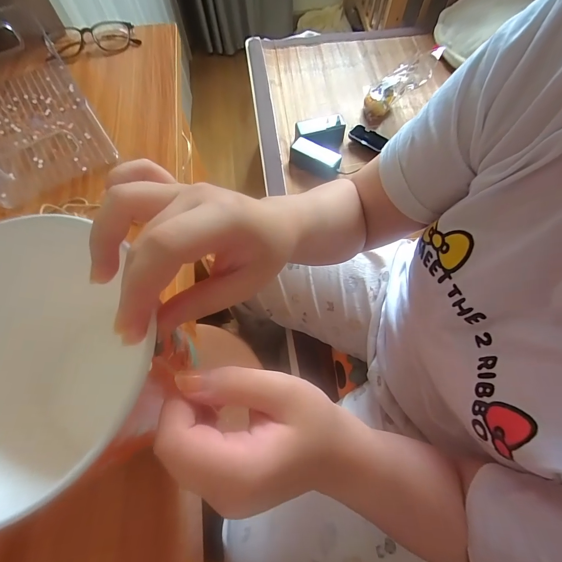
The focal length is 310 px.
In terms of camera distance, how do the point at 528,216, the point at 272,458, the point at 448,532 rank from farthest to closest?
the point at 448,532
the point at 528,216
the point at 272,458

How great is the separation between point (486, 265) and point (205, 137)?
150.0 cm

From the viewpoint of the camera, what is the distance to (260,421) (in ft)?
0.570

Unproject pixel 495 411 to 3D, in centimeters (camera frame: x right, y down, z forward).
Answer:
(17.5, 10.7, 25.4)

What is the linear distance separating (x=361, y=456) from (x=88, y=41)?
67.6 cm

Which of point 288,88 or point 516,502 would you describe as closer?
point 516,502

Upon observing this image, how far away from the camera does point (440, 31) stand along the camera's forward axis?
0.944 meters

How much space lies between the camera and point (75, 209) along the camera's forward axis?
0.362m

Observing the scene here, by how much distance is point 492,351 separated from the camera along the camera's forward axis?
28.1cm

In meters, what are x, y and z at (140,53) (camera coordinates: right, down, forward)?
(-0.223, -0.362, 0.496)

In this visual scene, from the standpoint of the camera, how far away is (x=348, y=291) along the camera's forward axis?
1.730ft

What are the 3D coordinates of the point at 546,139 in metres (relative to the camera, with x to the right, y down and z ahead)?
(0.173, -0.092, 0.203)

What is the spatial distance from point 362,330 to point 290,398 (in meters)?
0.388

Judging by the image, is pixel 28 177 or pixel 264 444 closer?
pixel 264 444

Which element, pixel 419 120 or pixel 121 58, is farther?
pixel 121 58

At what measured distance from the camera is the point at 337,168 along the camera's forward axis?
0.793m

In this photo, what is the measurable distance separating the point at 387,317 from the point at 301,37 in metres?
1.003

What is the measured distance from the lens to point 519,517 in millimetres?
227

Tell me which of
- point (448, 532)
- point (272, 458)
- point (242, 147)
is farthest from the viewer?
point (242, 147)

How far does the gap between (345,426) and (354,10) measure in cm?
196.4

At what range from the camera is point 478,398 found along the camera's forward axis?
0.906ft

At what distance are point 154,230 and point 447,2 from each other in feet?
4.630

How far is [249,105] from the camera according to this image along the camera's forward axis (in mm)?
1493
